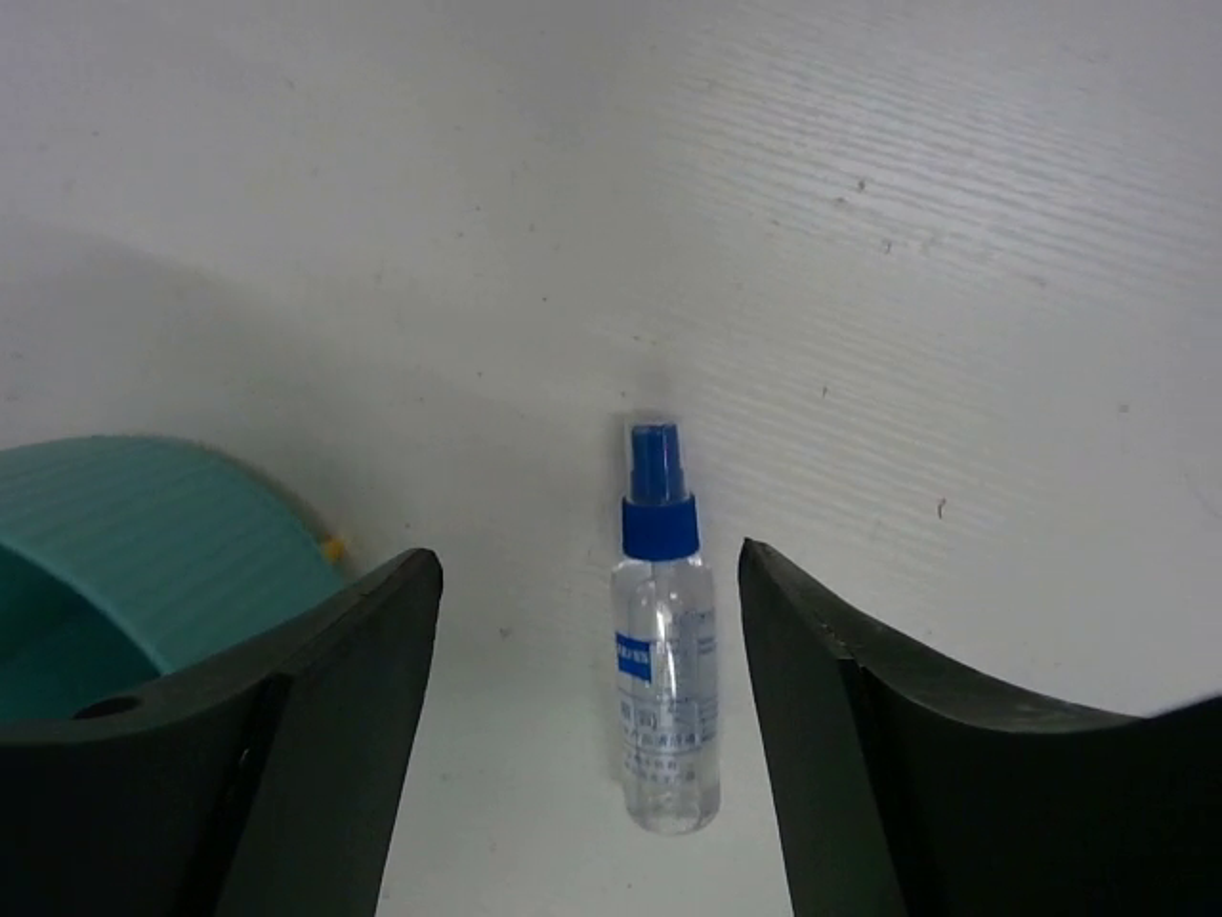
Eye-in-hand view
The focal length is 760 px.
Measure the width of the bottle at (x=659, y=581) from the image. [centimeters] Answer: I'd estimate 3.0 cm.
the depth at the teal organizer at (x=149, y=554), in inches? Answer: I'd say 6.8 in.
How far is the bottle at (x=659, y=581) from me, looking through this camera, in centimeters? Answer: Somewhere near 21.8 cm.
